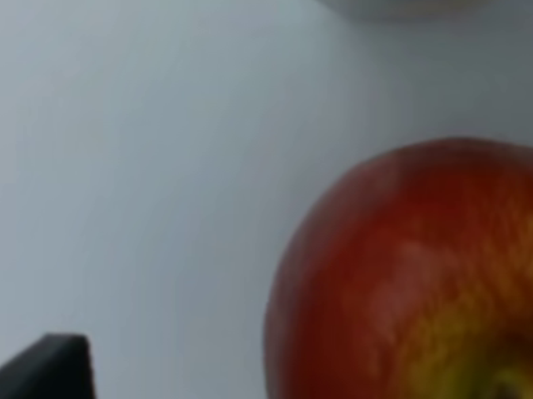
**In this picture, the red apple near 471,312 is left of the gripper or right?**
Right.

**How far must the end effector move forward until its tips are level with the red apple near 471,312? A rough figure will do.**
1cm.

